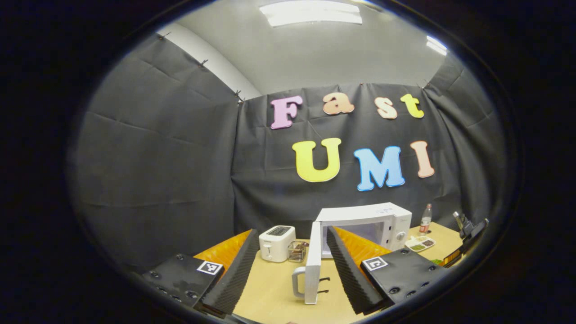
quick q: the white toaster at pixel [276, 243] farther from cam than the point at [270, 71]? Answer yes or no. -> no
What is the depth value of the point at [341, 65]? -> approx. 174.7 cm
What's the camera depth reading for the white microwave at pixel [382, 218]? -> approx. 48.2 cm
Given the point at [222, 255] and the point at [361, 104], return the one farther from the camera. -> the point at [361, 104]
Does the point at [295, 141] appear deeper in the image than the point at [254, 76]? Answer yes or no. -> no
